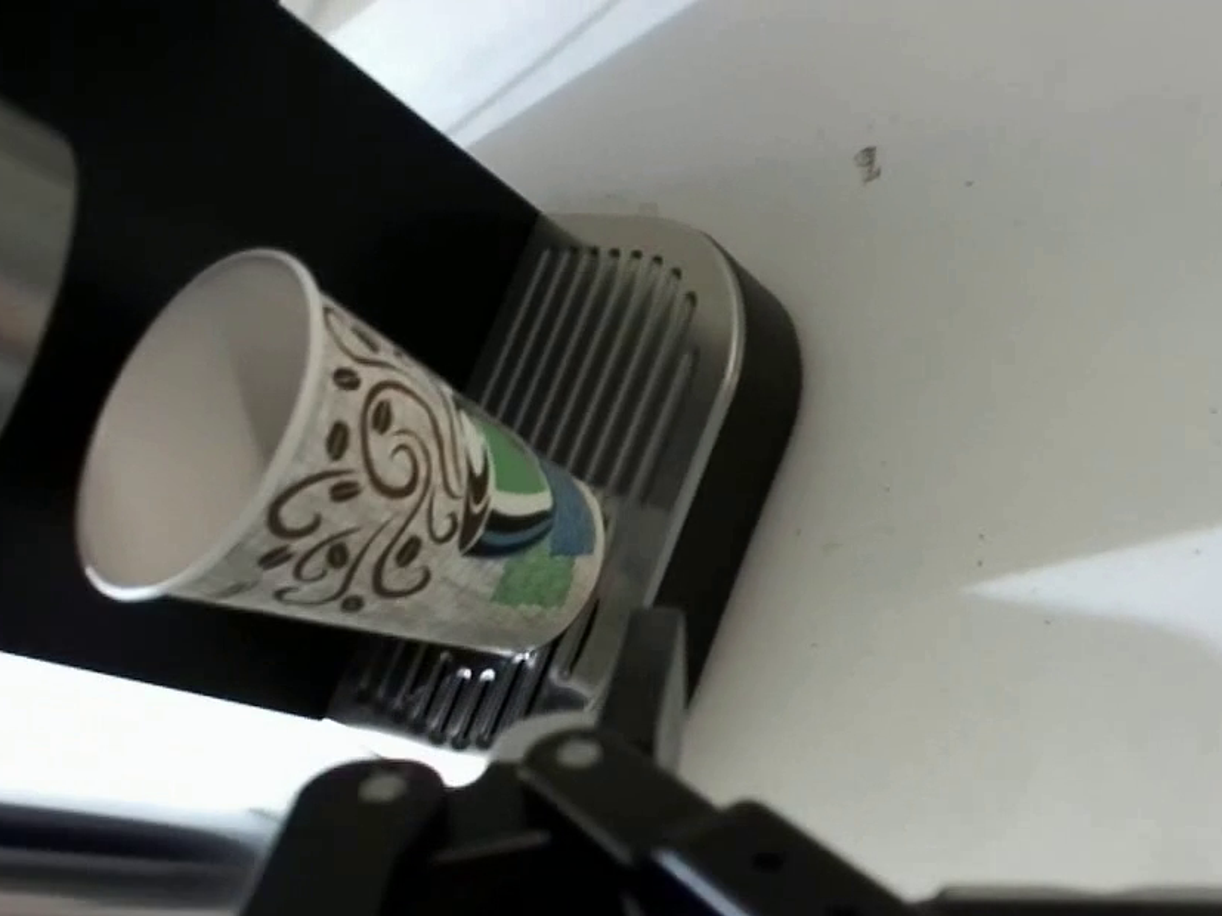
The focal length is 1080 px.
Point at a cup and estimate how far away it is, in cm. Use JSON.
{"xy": [405, 472], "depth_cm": 25.5}
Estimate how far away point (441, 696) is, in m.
0.34
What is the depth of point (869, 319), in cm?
35.1
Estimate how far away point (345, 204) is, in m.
0.34
